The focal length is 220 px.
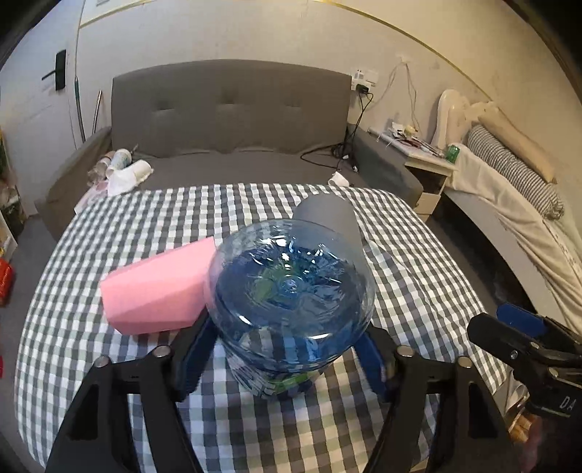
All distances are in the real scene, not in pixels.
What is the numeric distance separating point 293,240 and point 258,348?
0.148ft

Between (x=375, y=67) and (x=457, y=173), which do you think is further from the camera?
(x=457, y=173)

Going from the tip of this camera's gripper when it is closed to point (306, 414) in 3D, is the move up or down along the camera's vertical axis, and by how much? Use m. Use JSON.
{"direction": "down", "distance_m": 0.084}

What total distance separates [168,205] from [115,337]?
0.637ft

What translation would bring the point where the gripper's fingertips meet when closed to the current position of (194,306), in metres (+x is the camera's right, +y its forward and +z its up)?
(-0.058, 0.006, -0.003)

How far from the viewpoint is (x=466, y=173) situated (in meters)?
0.975

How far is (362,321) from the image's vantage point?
8.0 cm

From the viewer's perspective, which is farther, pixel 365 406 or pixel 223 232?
pixel 223 232

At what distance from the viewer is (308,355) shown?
0.070 meters

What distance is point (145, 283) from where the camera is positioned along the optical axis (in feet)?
0.427

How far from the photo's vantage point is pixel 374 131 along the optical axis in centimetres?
109.2

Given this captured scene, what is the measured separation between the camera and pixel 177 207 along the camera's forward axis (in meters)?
0.276

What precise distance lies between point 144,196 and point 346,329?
1.069ft

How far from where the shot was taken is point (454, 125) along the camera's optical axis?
101.5 centimetres

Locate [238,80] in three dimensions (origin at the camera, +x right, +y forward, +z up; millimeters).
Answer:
(-191, 755, 728)

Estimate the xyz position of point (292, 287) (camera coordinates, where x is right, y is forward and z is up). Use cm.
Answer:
(0.4, 8.0, -1.4)

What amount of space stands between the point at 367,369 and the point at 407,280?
181 millimetres

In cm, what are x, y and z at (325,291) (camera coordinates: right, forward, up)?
(1.6, 8.0, -1.6)

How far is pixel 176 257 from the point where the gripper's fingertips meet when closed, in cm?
7.9

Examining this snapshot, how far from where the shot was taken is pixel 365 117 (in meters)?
1.073

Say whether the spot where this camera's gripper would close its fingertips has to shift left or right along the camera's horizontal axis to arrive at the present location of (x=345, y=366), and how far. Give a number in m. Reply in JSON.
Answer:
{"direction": "right", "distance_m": 0.051}

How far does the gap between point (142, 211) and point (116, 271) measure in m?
0.157

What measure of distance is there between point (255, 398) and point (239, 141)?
3.263 feet

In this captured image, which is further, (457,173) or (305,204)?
(457,173)

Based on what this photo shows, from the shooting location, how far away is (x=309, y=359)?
7.1 centimetres

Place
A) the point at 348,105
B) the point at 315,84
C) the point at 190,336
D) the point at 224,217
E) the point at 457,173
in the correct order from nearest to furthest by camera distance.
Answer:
the point at 190,336 < the point at 224,217 < the point at 315,84 < the point at 348,105 < the point at 457,173

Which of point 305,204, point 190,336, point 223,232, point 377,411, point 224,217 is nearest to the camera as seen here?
point 190,336
